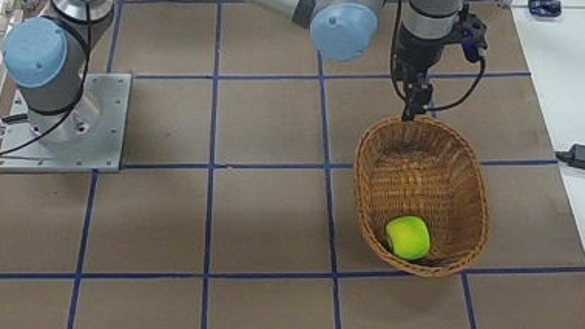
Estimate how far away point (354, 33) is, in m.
0.690
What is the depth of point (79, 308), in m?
1.034
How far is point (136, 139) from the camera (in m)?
1.220
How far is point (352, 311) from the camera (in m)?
1.028
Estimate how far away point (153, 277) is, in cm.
106.4
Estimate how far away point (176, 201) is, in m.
1.145
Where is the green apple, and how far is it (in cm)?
(408, 237), 100.0 cm
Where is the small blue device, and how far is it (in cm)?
(537, 6), 149.7 cm
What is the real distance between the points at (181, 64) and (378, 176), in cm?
53.1
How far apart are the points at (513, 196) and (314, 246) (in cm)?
41.9
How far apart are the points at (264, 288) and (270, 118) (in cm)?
39.3
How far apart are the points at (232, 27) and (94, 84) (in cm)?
35.8
